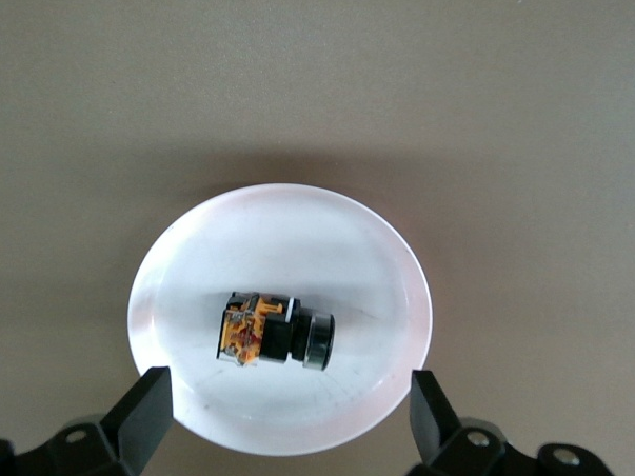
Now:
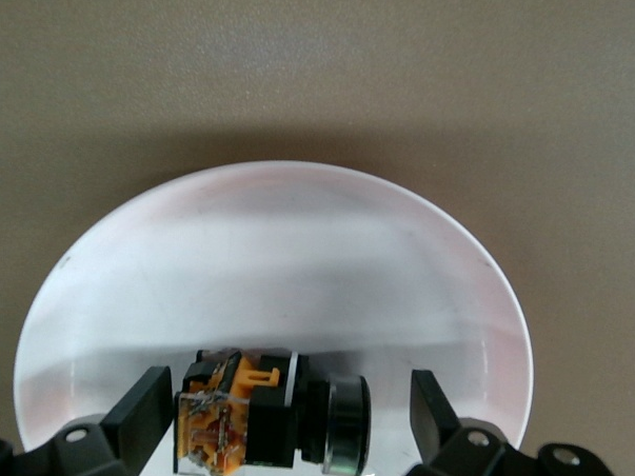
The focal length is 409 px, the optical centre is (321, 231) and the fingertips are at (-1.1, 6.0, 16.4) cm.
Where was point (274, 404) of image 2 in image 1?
[280, 320]
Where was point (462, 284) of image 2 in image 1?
[395, 264]
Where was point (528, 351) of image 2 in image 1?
[429, 305]
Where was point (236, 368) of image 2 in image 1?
[257, 301]
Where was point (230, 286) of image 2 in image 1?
[256, 253]
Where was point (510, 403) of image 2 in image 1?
[420, 337]
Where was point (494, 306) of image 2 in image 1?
[412, 279]
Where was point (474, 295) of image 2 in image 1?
[401, 271]
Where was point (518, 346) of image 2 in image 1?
[425, 303]
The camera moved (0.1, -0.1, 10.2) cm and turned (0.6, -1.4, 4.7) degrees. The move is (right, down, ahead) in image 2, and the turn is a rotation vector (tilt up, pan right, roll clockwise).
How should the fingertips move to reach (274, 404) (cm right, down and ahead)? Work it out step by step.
Same point in image 1: (280, 320)
Lens distortion: small
Without the rotation = (280, 320) rotated by (-0.6, 1.4, -4.7) degrees = (298, 327)
Disparity in y = 327 - 404 = -77 px
Pixels from centre = 327 - 231 = 96 px
Depth = (focal length * move down - pixels from centre * move ahead) / disparity = (409 * (-0.1) - 96 * 10.2) / (-77) = (-40.9 - 979.2) / (-77) = -1020.1 / (-77) = 13.2 cm
Right of the camera = (x - centre x) * depth / focal length = (274 - 321) * 13.2 / 409 = -1.5 cm
Down from the camera = (y - centre y) * depth / focal length = (404 - 231) * 13.2 / 409 = 5.6 cm
From the fingertips = (right, down, depth) - fingertips = (-1.5, 5.6, 13.2) - (-1.1, 6.0, 16.4) = (-0.4, -0.4, -3.2) cm
Is that point where the fingertips would close? maybe
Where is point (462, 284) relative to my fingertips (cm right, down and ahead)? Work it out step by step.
Same point in image 1: (395, 264)
Lens distortion: small
Without the rotation = (395, 264) rotated by (-0.6, 1.4, -4.7) degrees = (408, 262)
Disparity in x = 408 - 462 = -54 px
Pixels from centre = 408 - 321 = 87 px
Depth = (focal length * move right - pixels from centre * move ahead) / disparity = (409 * 0.1 - 87 * 10.2) / (-54) = (40.9 - 887.4) / (-54) = -846.5 / (-54) = 15.7 cm
Right of the camera = (x - centre x) * depth / focal length = (462 - 321) * 15.7 / 409 = 5.4 cm
Down from the camera = (y - centre y) * depth / focal length = (284 - 231) * 15.7 / 409 = 2.0 cm
From the fingertips = (right, down, depth) - fingertips = (5.4, 2.0, 15.7) - (-1.1, 6.0, 16.4) = (6.5, -4.0, -0.7) cm
Is that point where the fingertips would close? no
